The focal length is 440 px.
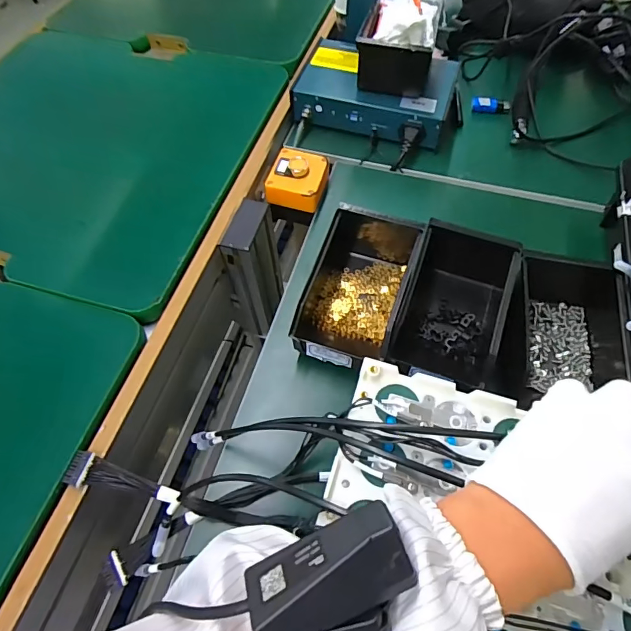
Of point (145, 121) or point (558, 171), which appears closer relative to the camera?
point (558, 171)

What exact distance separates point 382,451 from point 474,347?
9.38 inches

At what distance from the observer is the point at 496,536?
0.708 ft

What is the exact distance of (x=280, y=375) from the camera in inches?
19.47

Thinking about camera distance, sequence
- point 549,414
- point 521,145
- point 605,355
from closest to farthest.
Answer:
point 549,414 → point 605,355 → point 521,145

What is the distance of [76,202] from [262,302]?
36.0 cm

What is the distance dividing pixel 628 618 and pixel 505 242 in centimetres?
34.7

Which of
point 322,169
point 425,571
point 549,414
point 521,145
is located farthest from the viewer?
point 521,145

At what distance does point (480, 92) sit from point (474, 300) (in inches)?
17.43

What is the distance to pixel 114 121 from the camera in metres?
0.731

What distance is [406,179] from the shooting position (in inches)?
25.22

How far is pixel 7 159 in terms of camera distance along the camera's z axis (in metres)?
0.728

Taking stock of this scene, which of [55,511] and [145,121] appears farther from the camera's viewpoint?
[145,121]

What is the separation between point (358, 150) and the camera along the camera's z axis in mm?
667

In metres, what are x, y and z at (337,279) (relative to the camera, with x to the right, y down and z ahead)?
(0.028, -0.045, 0.549)

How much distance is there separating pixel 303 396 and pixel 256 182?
1.032ft

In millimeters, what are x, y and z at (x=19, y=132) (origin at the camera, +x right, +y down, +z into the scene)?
(-491, -303, 729)

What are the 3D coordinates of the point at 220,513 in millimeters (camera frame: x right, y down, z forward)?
(-89, 184, 409)

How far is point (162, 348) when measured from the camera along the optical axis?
1.570 feet

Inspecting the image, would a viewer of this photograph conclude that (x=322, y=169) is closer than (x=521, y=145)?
Yes

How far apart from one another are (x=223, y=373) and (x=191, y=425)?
0.117 m

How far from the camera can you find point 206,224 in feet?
1.802

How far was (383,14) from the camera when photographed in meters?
0.642
